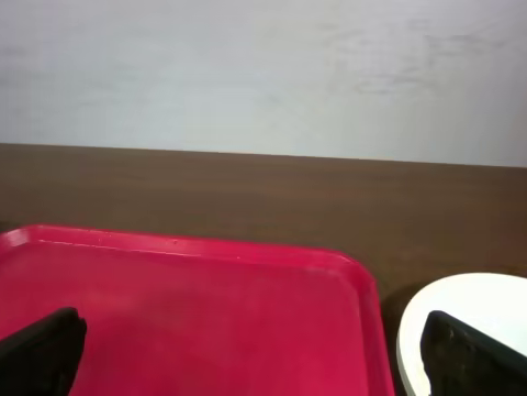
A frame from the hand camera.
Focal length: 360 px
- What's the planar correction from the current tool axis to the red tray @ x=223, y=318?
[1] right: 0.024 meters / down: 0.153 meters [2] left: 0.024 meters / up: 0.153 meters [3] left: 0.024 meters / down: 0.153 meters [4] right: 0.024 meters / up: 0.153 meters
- 3
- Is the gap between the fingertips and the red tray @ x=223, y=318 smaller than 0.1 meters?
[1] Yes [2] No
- 2
